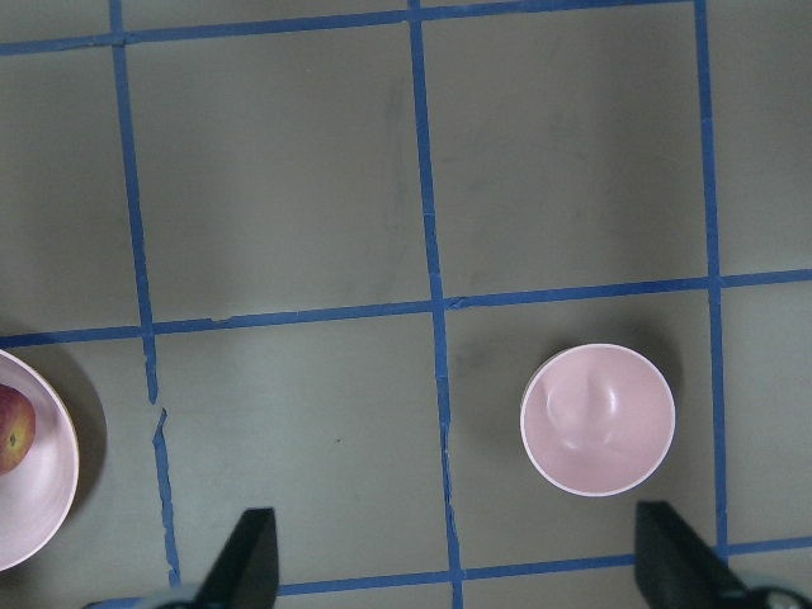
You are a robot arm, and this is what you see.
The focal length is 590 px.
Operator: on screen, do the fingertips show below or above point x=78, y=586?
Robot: In the shot, the fingertips are above point x=78, y=586.
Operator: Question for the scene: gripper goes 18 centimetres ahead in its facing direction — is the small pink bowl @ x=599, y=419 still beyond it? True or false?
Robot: true
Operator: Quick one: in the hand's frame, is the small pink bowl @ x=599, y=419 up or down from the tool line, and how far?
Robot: It's 0.074 metres down in the gripper's frame.
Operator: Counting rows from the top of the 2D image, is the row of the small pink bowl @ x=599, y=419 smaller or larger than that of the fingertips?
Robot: The row number is smaller for the small pink bowl @ x=599, y=419.
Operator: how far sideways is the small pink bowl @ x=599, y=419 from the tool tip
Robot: 0.148 metres to the right, more or less.
